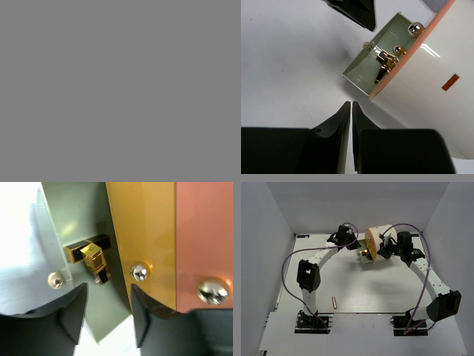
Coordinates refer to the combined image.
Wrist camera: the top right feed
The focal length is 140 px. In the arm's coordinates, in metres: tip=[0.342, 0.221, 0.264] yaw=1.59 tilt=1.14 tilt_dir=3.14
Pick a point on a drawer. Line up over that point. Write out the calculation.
Drawer: pixel (361, 70)
Going straight down, the gripper lands at: (350, 117)
Error right in the image ~ 0.027 m
Error up in the image ~ 0.125 m
Image right, in the arm's axes = (cos(yaw), sin(yaw)) = (cos(1.59), sin(1.59)) = (-0.019, 1.000)
Image up, in the arm's axes = (-sin(yaw), cos(yaw)) = (-1.000, -0.019)
Move = error right * image right + error up * image up = 0.027 * (-0.019, 1.000) + 0.125 * (-1.000, -0.019) = (-0.126, 0.025) m
Target = tip + move = (0.342, 0.221) + (-0.126, 0.025) = (0.216, 0.246) m
Length of the move = sqrt((-0.126)**2 + 0.025**2) = 0.128 m
Lined up before the move (within 0.02 m)? 0.128 >= 0.02, so no
